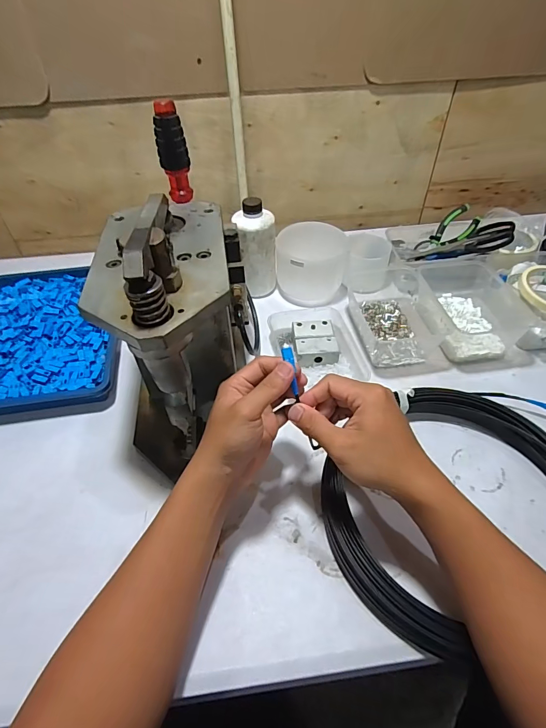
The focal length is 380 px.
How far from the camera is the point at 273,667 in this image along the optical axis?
1.068 ft

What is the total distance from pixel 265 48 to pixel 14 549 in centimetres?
86.9

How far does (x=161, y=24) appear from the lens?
0.651 m

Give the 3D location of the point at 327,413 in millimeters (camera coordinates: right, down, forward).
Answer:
(53, 48, 368)

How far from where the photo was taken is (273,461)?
18.49 inches

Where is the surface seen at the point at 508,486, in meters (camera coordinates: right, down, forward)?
(0.270, 0.141, 0.436)

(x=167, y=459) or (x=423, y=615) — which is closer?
(x=423, y=615)

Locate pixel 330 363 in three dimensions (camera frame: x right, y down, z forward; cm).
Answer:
(8.6, -0.1, 56.7)

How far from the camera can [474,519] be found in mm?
302

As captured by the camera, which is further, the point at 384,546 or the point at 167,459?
the point at 167,459

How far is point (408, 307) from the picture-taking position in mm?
655

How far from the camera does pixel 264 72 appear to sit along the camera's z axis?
2.371 feet

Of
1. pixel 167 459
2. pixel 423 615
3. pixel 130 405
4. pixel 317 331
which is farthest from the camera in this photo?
pixel 317 331

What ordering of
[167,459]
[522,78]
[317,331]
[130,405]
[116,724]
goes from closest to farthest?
1. [116,724]
2. [167,459]
3. [130,405]
4. [317,331]
5. [522,78]

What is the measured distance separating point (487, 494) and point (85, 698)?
0.417 meters

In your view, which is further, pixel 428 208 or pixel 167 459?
pixel 428 208

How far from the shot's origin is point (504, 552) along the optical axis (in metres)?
0.291

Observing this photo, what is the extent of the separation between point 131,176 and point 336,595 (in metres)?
0.853

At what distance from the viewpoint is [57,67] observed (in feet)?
2.210

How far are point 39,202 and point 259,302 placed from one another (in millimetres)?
559

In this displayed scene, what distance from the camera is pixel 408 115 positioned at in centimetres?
81.4

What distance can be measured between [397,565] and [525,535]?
0.143 metres

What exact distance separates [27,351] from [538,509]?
716 mm
